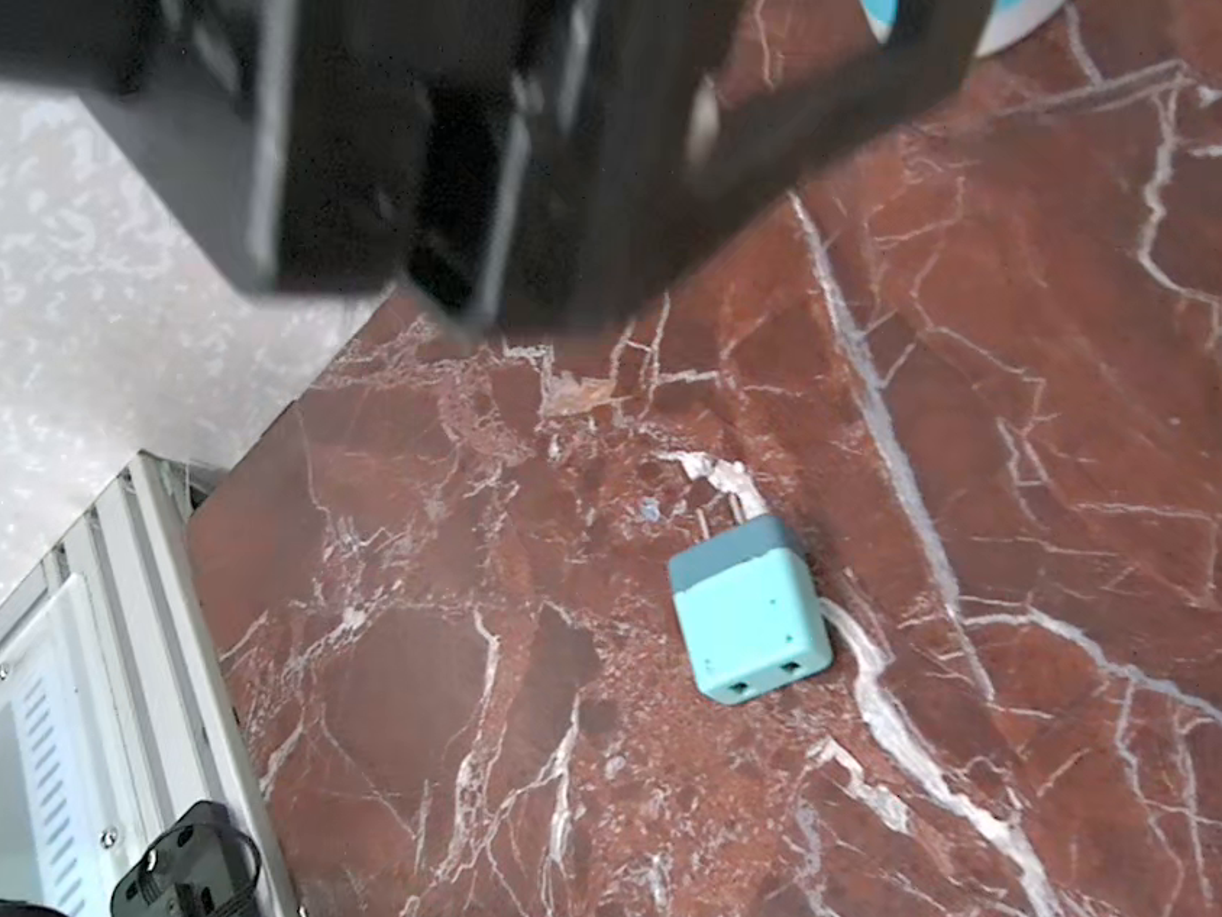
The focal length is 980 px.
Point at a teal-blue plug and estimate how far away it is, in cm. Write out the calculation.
Pixel: (747, 604)
Edge pixels: (722, 534), (772, 688)
Apparent size = sqrt((772 - 722)^2 + (688 - 534)^2) = 162 px
Actual size ≈ 4.8 cm
Distance from the camera = focal length * actual size / apparent size = 980 * 4.8 / 162 = 29.0 cm
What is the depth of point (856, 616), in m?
0.313
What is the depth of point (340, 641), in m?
0.429
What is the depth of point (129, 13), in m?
0.090
